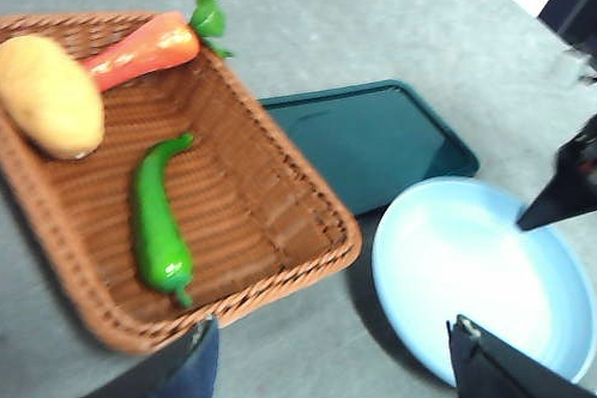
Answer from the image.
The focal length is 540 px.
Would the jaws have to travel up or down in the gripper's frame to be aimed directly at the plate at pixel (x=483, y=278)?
For pointing at the plate at pixel (x=483, y=278), the required vertical shift in the gripper's own frame is down.
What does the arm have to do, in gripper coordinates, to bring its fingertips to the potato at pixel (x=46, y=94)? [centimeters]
In the end effector's own frame, reaching the potato at pixel (x=46, y=94) takes a move of 19.1 cm left, 2.6 cm up and 25.3 cm forward.
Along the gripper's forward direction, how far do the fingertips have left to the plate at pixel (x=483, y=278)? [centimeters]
Roughly 32.7 cm ahead of the tips.
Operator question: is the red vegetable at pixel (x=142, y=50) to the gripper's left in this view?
yes
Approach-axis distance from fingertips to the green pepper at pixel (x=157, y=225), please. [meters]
Approx. 0.225 m.
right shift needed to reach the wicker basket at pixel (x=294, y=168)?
no
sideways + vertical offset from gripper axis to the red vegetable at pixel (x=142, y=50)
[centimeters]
The in-plane displacement from the gripper axis to the red vegetable at pixel (x=142, y=50) amounts to 15.6 cm left and 4.9 cm up.
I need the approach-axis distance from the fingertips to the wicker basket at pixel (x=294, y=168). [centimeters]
It's 29.9 cm.
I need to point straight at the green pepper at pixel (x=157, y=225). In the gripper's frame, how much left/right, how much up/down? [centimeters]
In gripper coordinates, pointing the fingers straight at the green pepper at pixel (x=157, y=225) calls for a shift of 11.9 cm left and 5.6 cm down.
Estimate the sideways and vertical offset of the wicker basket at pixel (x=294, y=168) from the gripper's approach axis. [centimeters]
Aligning the claw with the wicker basket at pixel (x=294, y=168) in the gripper's frame takes 3.3 cm left and 3.5 cm down.
